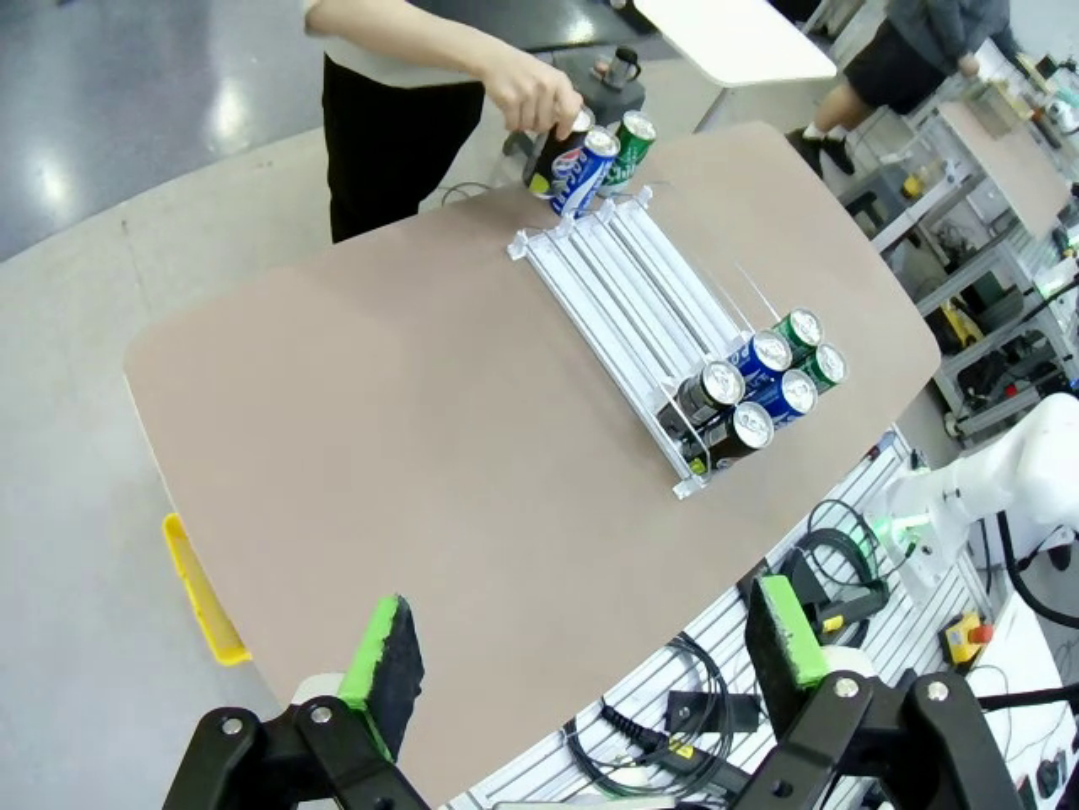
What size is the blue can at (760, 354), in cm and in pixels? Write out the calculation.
Real span ≈ 5.2 cm
Endpoints: (750, 338), (775, 378)
Apparent span = √((775 - 750)² + (378 - 338)²) = 47 px
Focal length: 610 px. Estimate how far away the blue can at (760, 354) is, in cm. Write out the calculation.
Distance = focal length × real span / apparent span = 610 × 5.2 / 47 = 67.5 cm
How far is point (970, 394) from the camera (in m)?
2.15
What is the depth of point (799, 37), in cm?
138.4
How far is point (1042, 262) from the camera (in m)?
1.70
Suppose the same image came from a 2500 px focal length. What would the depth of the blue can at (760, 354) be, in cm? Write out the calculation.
Distance = focal length × real span / apparent span = 2500 × 5.2 / 47 = 276.6 cm
